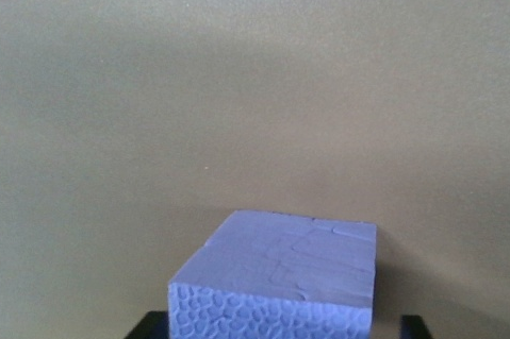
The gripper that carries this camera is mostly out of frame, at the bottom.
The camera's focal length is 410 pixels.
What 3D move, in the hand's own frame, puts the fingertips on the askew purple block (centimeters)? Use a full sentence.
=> The move that takes the tool tip to the askew purple block, in its own frame, is 0.1 centimetres left, 3.3 centimetres up and 4.8 centimetres back.
